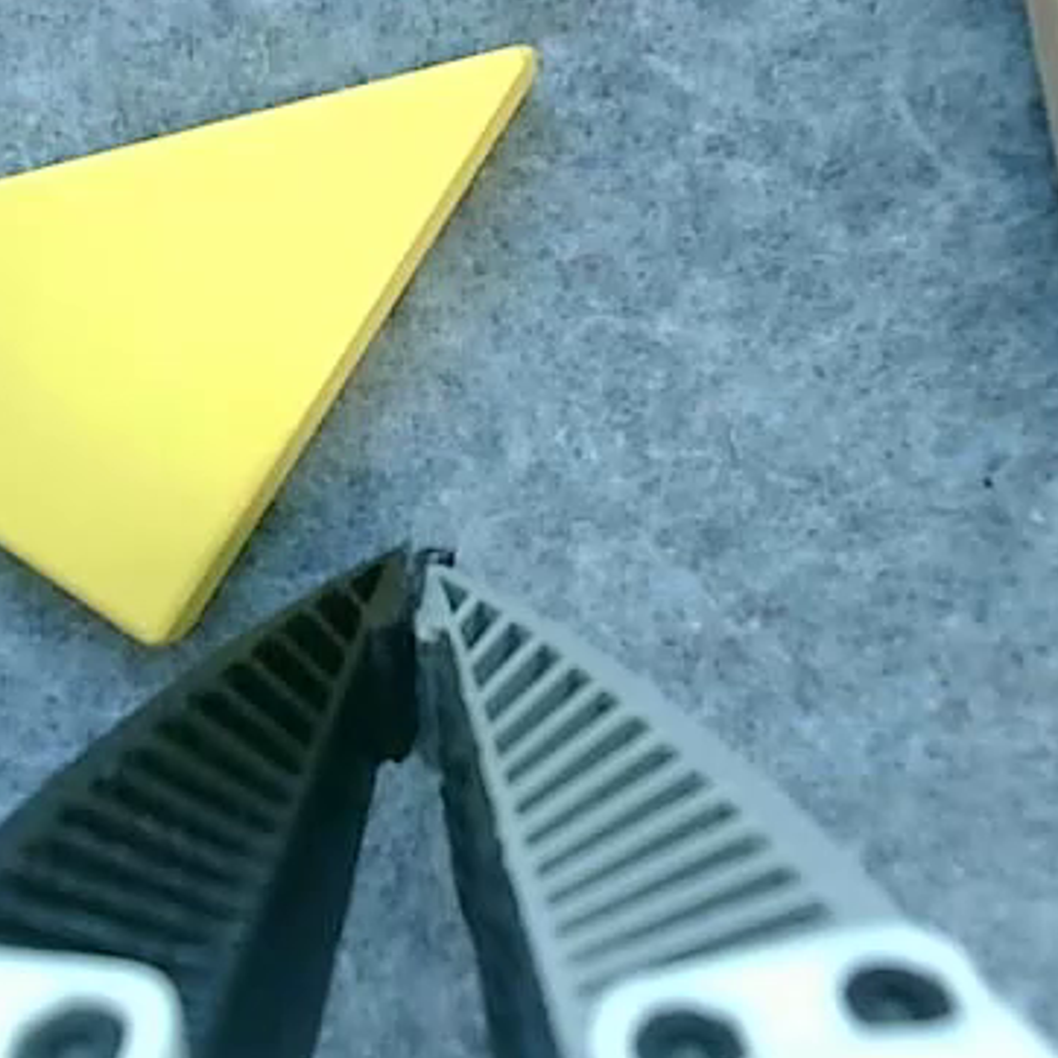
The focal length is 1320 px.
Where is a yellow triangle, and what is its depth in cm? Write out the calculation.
Location: (94, 346)
Endpoints: (80, 158), (198, 610)
Span in pixels = √((198 - 80)² + (610 - 158)²) = 467 px
Real span ≈ 4.5 cm
Depth = focal length × real span / span in pixels = 1320 × 4.5 / 467 = 12.7 cm
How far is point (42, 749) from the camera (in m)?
0.132
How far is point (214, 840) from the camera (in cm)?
8.8
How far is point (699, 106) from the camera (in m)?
0.128
